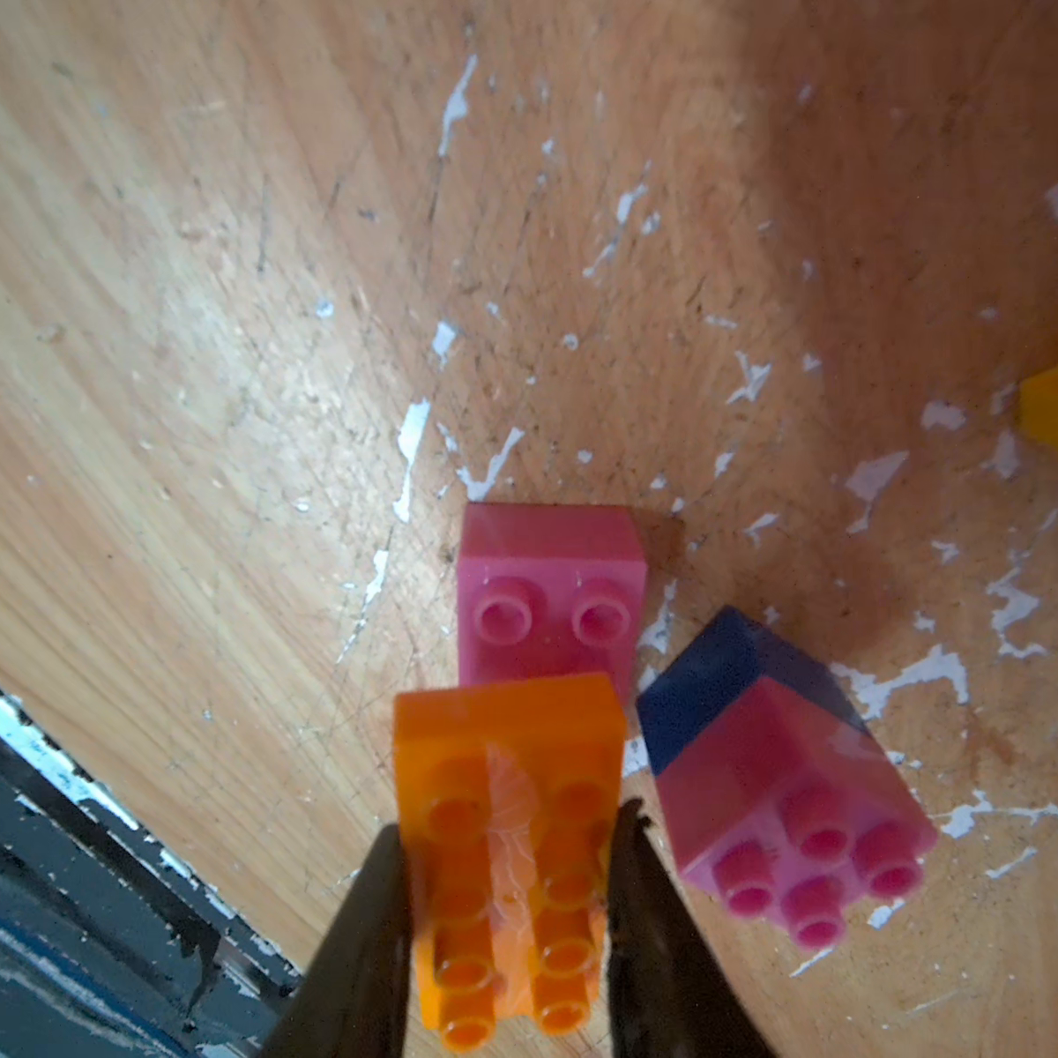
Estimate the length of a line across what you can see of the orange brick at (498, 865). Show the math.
Physical size: about 2.9 cm
Edges: (410, 874), (608, 854)
Size in pixels = sqrt((608 - 410)^2 + (874 - 854)^2) = 199 px
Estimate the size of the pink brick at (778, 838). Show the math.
Physical size: about 4.0 cm
Edges: (717, 897), (877, 743)
Size in pixels = sqrt((877 - 717)^2 + (897 - 743)^2) = 222 px
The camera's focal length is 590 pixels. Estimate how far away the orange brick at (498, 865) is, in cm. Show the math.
Depth = focal length * physical size / size in pixels = 590 * 2.9 / 199 = 8.6 cm
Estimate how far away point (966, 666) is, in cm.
13.2
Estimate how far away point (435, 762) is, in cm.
7.9
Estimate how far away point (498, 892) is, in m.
0.086
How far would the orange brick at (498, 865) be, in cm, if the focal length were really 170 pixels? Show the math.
Depth = focal length * physical size / size in pixels = 170 * 2.9 / 199 = 2.5 cm
